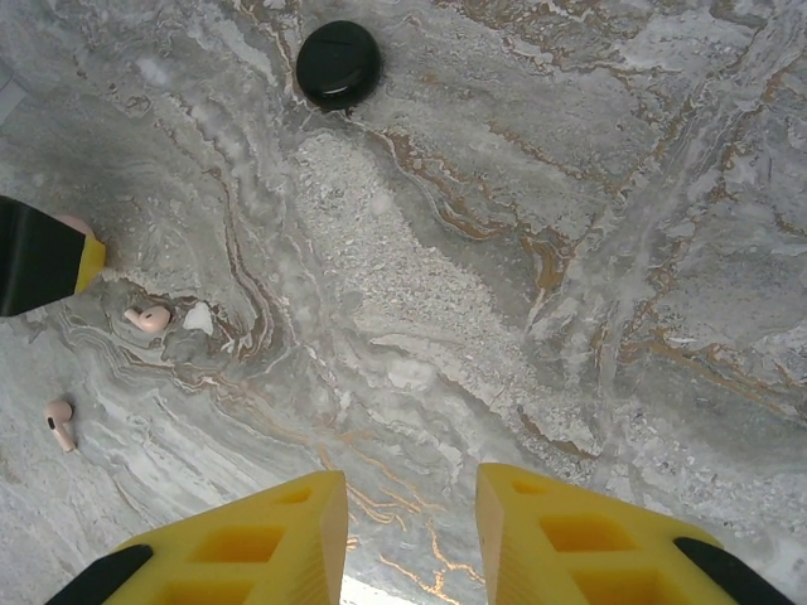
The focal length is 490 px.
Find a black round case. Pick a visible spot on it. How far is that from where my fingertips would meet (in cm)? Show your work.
Where the fingertips would meet: pixel (410, 489), depth: about 9.3 cm
Black round case: pixel (338, 63), depth: about 26.7 cm
Ahead = object depth - fingertip depth = 26.7 - 9.3 = 17.4 cm
Right of the fingertips: about -3.7 cm
Down from the fingertips: about -16.6 cm
Distance = sqrt(ahead^2 + right^2 + down^2) = sqrt(17.4^2 + (-3.7)^2 + (-16.6)^2) = 24.3 cm
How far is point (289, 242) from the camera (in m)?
0.280
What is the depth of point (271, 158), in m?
0.292
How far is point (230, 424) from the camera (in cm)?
27.3
